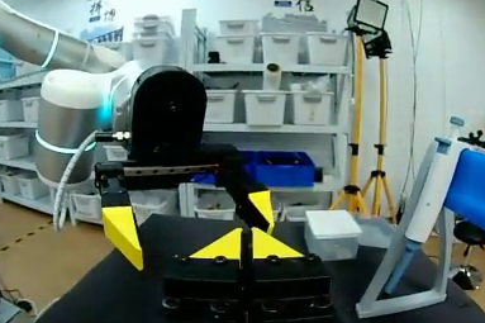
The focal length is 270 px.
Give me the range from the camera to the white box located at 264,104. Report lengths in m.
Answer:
Maybe 1.735 m.
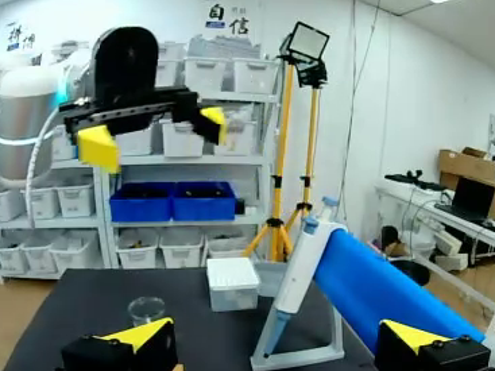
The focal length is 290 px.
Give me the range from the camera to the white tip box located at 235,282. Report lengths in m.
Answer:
Maybe 0.583 m.
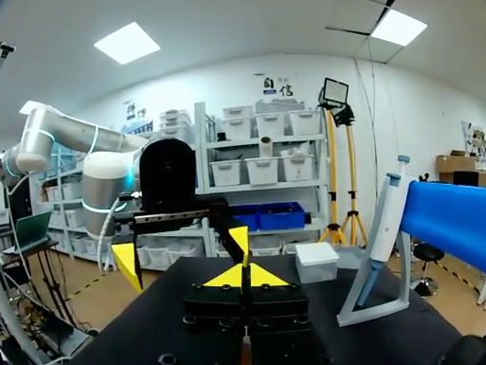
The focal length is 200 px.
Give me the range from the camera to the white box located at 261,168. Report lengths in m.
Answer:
Maybe 1.712 m.
